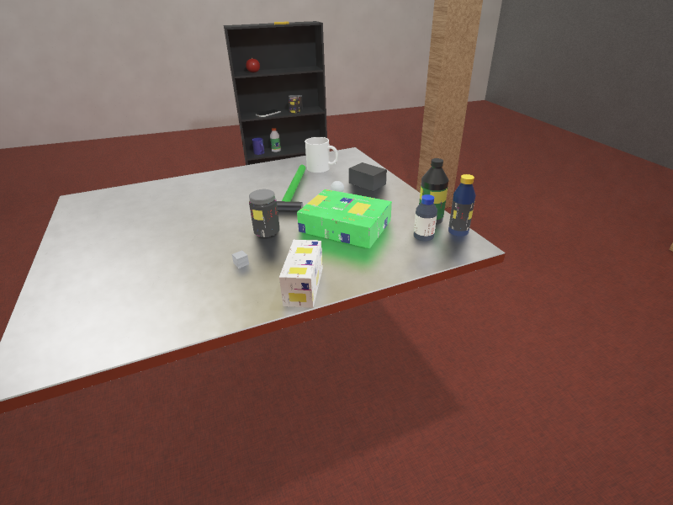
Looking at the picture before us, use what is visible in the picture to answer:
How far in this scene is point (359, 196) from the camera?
1.084 meters

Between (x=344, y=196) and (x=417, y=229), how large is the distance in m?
0.227

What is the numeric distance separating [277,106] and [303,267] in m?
2.069

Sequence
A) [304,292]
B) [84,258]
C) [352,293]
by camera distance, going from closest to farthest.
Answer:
[304,292], [352,293], [84,258]

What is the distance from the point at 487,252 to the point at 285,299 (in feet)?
1.635

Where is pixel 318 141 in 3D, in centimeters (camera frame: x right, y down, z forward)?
(-6.5, -39.6, 141.2)

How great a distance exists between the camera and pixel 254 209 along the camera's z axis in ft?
3.225

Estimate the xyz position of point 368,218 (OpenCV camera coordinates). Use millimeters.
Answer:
(78, -85, 979)

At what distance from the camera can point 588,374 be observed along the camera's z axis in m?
1.383

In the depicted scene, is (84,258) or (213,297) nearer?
(213,297)

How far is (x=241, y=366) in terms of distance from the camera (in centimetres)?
145.0

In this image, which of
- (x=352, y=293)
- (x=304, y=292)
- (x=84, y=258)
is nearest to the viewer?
(x=304, y=292)

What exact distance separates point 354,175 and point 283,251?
16.99 inches

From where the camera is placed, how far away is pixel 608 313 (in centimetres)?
163.4

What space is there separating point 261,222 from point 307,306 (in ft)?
1.004

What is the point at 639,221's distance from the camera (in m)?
2.252

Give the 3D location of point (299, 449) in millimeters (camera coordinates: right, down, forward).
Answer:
(-110, 590, 1183)

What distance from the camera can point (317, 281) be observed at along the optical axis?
0.839 metres

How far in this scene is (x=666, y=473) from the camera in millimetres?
1098

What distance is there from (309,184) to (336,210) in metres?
0.324

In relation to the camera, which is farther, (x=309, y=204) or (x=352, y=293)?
(x=309, y=204)

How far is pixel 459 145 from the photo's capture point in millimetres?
2238
